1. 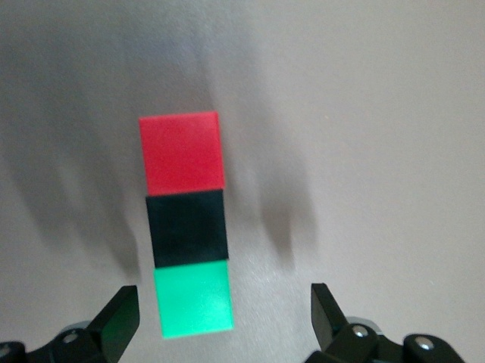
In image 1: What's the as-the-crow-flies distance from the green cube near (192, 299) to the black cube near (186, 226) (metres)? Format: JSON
{"answer_m": 0.034}
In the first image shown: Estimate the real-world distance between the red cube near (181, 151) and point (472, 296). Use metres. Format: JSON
{"answer_m": 0.212}
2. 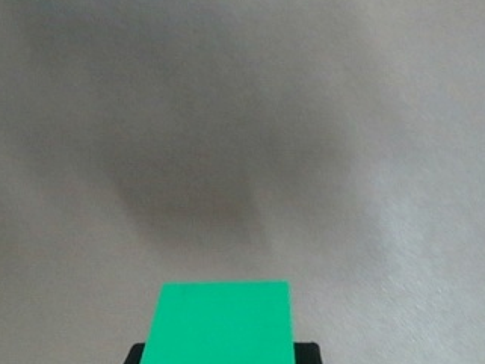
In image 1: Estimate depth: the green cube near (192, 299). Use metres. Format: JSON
{"answer_m": 0.137}
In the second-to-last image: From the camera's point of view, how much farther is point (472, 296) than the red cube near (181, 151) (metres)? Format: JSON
{"answer_m": 0.065}
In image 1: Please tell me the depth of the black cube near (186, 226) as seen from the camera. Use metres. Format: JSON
{"answer_m": 0.134}
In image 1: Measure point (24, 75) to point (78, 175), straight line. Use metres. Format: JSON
{"answer_m": 0.058}
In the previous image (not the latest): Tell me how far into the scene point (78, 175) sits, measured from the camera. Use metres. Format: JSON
{"answer_m": 0.160}
